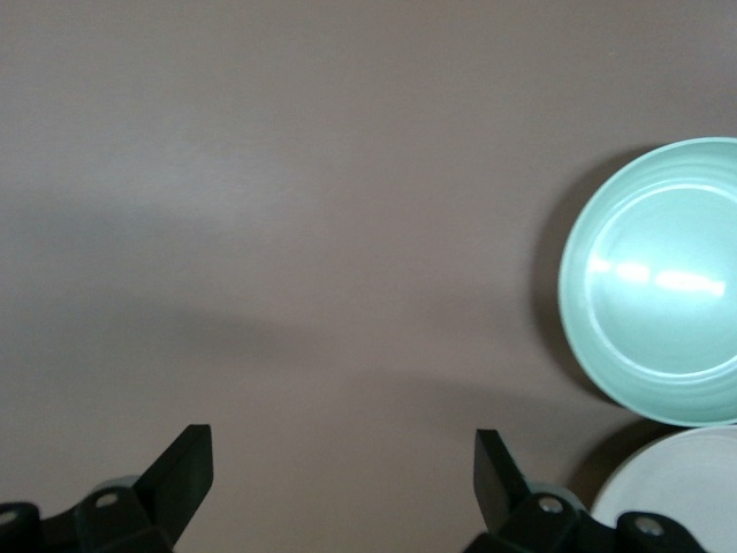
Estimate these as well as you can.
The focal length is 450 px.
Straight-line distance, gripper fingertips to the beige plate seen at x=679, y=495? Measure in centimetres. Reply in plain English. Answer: The fingertips are 31.0 cm from the beige plate seen at x=679, y=495.
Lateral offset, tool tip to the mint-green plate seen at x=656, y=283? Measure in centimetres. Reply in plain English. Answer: 21.7 cm to the right, approximately.
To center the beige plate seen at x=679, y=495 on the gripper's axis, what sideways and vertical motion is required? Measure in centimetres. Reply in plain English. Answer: Aligning the claw with the beige plate seen at x=679, y=495 in gripper coordinates takes 24.1 cm to the right and 11.3 cm down.
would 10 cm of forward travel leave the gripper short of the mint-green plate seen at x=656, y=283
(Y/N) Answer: Y
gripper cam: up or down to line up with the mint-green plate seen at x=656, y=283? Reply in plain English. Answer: Up, in the image.
